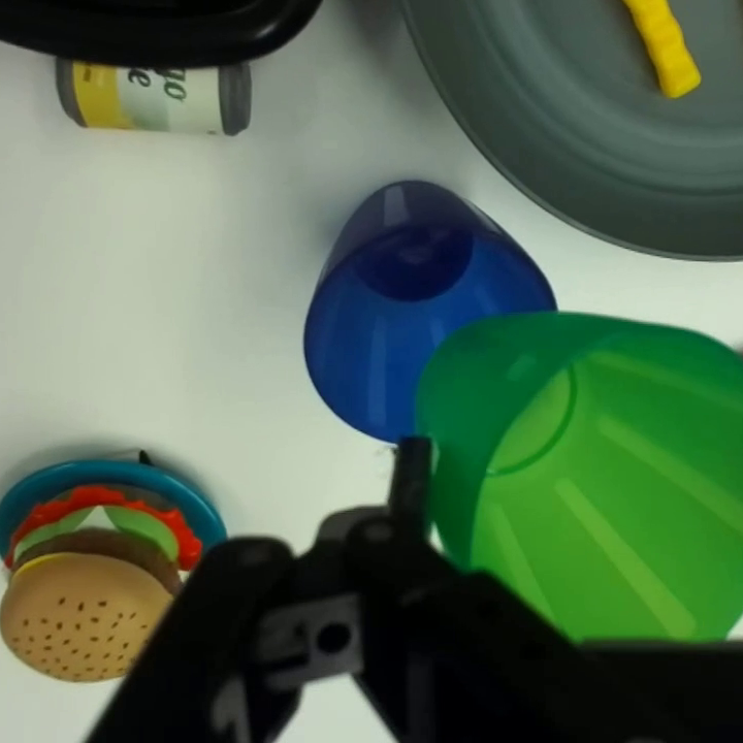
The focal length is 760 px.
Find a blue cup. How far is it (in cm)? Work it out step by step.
Location: (427, 271)
Endpoints: (313, 382), (495, 224)
Apparent size = sqrt((495 - 313)**2 + (382 - 224)**2) = 241 px
Physical size ~ 7.2 cm
Depth = focal length * physical size / apparent size = 760 * 7.2 / 241 = 22.7 cm
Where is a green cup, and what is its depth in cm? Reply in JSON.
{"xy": [598, 419], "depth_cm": 20.3}
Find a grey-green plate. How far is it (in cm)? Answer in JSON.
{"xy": [739, 171], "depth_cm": 29.2}
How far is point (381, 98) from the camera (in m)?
0.268
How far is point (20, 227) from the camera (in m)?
0.276
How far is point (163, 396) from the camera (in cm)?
32.3
